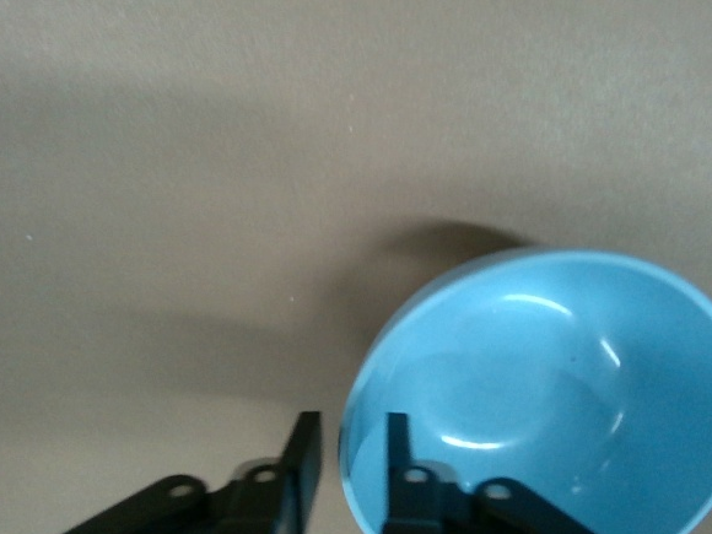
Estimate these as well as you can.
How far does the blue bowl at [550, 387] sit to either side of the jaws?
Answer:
77 mm right
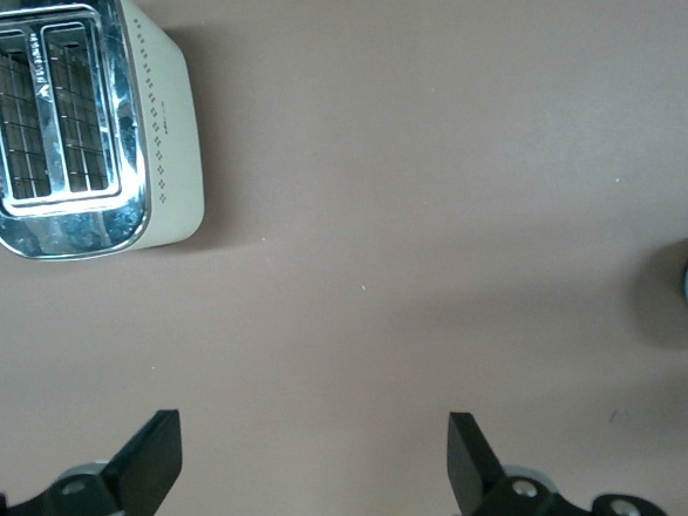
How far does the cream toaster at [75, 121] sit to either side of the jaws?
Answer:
236 mm left
